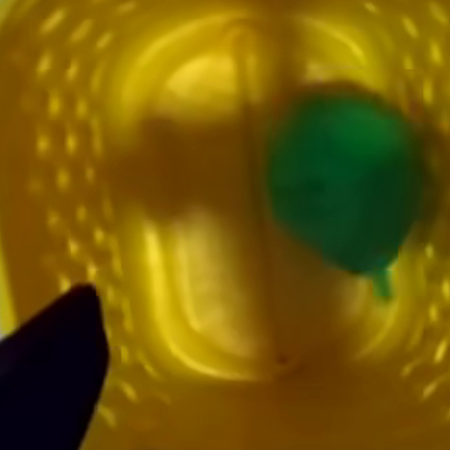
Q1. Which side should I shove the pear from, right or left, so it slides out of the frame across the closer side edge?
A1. left

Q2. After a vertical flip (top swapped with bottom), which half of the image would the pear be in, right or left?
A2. right

